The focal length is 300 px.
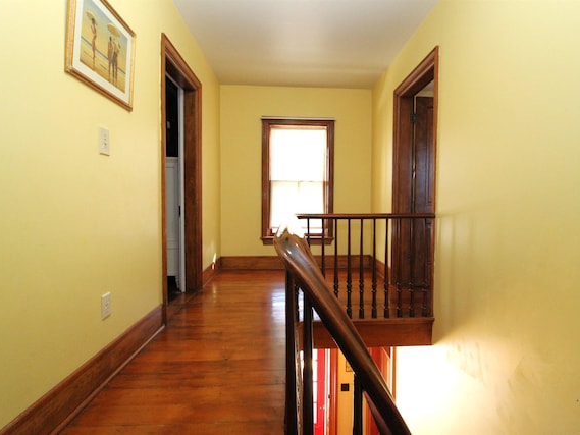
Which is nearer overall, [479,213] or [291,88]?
[479,213]

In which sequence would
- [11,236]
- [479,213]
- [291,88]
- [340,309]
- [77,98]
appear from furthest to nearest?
[291,88] > [479,213] > [77,98] > [11,236] > [340,309]

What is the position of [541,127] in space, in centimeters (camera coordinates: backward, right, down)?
(-135, 117, -42)

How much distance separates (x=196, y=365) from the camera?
5.96ft

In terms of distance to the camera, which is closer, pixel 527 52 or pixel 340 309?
pixel 340 309

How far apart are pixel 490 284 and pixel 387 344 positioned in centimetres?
111

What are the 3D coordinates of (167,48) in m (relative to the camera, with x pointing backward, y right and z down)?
(-2.40, -0.95, -1.32)

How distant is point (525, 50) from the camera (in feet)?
4.75

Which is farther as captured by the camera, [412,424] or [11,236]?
[412,424]

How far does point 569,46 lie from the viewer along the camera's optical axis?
47.5 inches

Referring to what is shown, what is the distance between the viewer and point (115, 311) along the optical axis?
1.73 m

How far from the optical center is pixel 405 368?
3121 mm

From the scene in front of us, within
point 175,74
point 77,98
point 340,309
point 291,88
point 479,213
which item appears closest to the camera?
point 340,309

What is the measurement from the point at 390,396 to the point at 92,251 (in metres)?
1.53

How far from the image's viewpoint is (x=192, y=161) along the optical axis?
318 cm

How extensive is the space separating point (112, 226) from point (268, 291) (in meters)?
1.94

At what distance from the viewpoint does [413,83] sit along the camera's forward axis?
290cm

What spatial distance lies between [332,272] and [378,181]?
4.53 feet

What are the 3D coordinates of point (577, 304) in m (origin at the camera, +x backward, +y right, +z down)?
(-1.19, 1.18, 0.36)

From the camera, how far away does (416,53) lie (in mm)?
2817

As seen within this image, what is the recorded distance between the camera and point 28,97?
1138 mm

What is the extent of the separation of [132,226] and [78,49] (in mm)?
954

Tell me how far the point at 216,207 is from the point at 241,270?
0.97 meters
